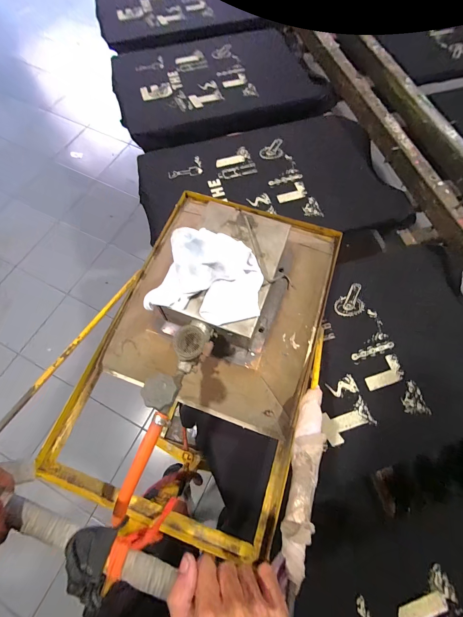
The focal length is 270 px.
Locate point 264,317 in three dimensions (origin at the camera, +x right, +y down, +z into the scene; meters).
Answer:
(0.055, 0.016, 0.454)

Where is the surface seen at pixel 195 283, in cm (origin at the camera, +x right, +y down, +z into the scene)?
(-5.0, -3.5, 37.3)

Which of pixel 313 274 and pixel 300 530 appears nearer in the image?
pixel 300 530

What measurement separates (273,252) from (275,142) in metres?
0.497

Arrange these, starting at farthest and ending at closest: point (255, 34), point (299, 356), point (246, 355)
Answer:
1. point (255, 34)
2. point (299, 356)
3. point (246, 355)

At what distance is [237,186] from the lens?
2.325 ft

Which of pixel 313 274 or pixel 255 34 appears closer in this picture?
pixel 313 274

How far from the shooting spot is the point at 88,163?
1.798m

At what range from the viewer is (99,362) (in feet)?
1.603

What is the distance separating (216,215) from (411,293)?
0.592 m

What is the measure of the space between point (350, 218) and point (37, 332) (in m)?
1.568

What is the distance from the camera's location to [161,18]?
3.141ft

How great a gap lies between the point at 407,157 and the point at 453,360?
0.519m

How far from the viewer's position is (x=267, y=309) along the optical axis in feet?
1.506

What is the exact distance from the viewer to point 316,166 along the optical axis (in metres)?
0.778

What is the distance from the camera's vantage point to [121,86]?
821 mm

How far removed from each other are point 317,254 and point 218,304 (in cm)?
27.1

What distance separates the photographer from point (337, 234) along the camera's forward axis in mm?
589

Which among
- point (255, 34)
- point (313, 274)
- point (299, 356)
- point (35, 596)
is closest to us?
point (299, 356)

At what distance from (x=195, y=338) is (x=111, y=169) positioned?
1.870 m

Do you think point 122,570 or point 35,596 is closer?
point 122,570

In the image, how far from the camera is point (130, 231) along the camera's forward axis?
63.23 inches

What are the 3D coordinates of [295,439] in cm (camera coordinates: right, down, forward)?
(8.7, 17.7, 36.7)
